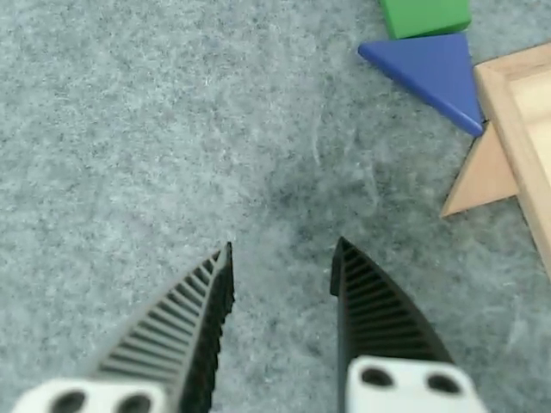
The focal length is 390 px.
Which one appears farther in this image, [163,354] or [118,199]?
[118,199]

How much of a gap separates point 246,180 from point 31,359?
13.3cm

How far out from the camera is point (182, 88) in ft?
0.640

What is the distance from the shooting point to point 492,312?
0.563ft

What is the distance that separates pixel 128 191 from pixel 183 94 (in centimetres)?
5.5

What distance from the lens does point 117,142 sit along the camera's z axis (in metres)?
0.193

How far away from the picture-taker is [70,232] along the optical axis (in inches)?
7.47

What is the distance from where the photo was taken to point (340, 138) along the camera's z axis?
0.186 m

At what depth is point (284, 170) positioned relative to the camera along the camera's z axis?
0.185 meters

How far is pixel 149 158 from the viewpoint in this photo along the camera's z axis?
19.1cm

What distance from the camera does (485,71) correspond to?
0.176m

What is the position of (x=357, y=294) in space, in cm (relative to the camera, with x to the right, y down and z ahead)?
(2.2, 2.3, 10.3)

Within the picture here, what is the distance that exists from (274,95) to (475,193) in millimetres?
103

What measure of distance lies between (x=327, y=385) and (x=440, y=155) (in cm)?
11.7

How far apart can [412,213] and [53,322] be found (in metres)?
0.177

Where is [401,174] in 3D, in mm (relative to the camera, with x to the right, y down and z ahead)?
(59, -15, 182)

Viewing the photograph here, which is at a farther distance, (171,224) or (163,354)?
(171,224)

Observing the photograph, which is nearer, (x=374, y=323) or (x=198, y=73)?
(x=374, y=323)

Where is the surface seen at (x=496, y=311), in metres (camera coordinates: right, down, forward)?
(0.097, 0.046, 0.172)

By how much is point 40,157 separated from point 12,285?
2.52 inches

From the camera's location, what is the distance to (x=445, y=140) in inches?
7.20
